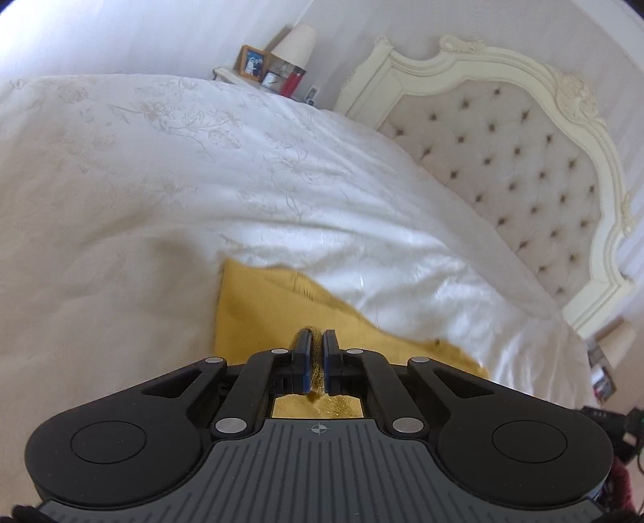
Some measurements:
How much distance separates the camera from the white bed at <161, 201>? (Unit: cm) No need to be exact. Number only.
28
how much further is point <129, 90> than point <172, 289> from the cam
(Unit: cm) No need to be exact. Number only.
13
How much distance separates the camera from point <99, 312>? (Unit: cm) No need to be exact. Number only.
17
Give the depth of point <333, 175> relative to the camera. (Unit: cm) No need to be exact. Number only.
57
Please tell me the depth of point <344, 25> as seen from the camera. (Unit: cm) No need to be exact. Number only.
119
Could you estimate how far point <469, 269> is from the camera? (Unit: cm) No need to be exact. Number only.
64
